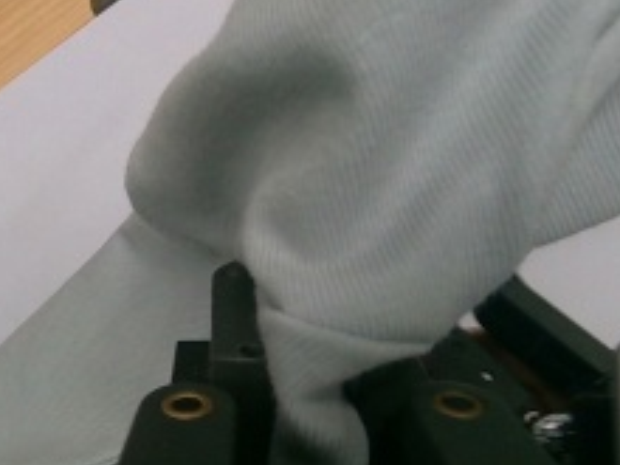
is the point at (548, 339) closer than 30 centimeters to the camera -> yes
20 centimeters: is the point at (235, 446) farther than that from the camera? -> no
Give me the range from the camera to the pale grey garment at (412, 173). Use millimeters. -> The pale grey garment at (412, 173) sits about 82 millimeters away.
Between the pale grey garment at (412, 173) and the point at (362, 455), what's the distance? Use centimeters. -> ~3.7 centimeters
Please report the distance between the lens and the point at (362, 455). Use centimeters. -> The point at (362, 455) sits about 7.8 centimeters away.
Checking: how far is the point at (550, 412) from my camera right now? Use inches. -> I'd say 6.1 inches.
